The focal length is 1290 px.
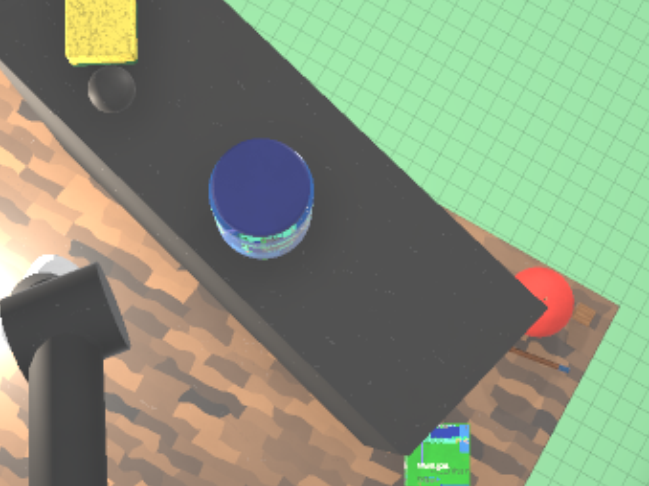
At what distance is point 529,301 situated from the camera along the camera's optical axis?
1.081 m

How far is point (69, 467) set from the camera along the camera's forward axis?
1.037m

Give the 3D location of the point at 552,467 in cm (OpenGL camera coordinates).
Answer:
(40.2, -39.7, -229.6)

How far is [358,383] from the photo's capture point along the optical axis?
3.502 feet

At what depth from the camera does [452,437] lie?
5.048 feet

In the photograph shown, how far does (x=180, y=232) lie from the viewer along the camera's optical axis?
1.080 meters

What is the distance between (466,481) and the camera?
1.532 m

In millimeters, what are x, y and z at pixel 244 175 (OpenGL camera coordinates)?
(-61, 51, -965)

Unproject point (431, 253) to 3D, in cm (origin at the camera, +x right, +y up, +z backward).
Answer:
(9.0, -0.9, -108.4)

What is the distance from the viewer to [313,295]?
107.6 centimetres

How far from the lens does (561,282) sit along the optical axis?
153.1 centimetres

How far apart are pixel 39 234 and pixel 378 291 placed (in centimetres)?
64.5

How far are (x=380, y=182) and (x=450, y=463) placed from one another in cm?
55.1

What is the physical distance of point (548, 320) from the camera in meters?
1.518
